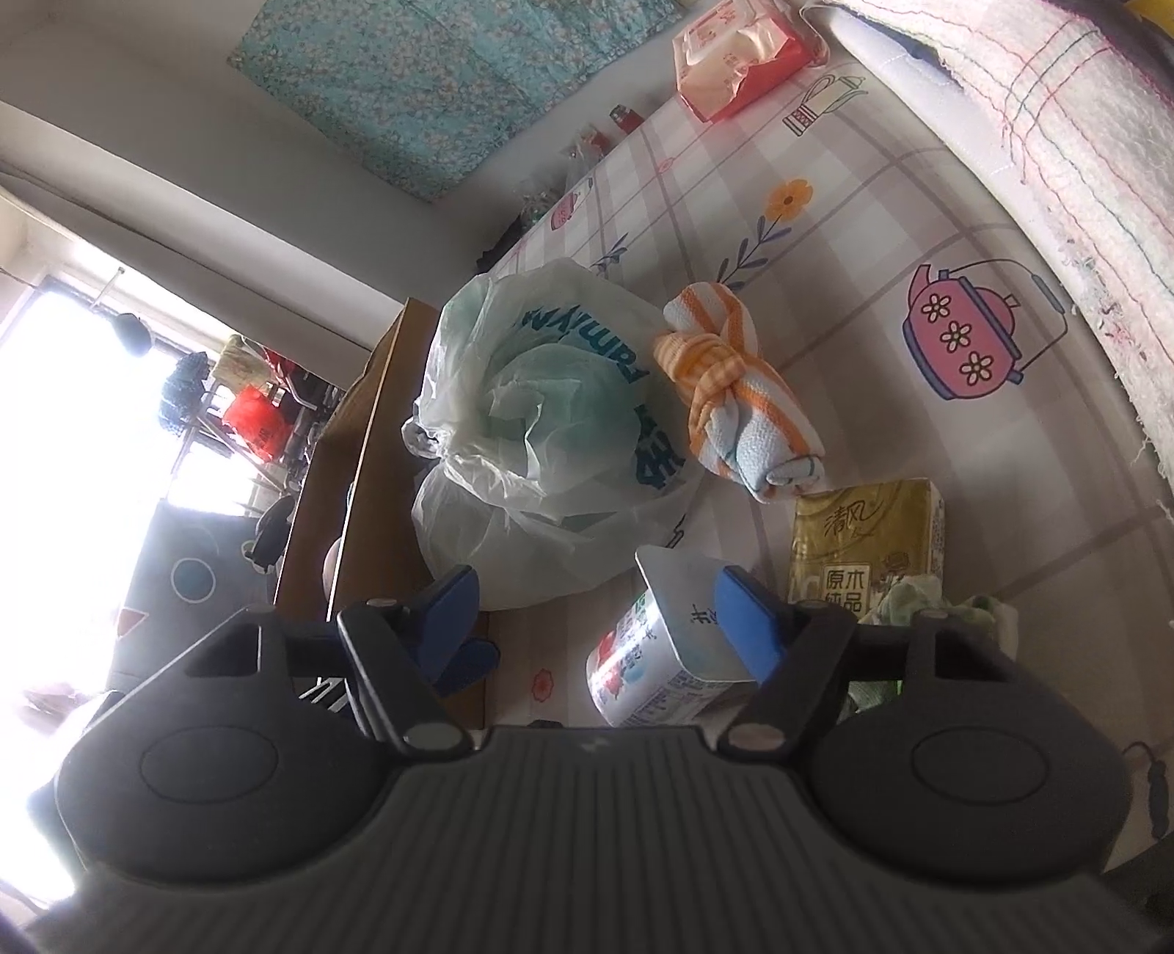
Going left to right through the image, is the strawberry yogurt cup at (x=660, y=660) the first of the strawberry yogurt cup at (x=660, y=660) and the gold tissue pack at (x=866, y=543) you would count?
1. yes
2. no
1
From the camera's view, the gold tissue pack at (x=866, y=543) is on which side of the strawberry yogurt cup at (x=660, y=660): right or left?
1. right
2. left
1
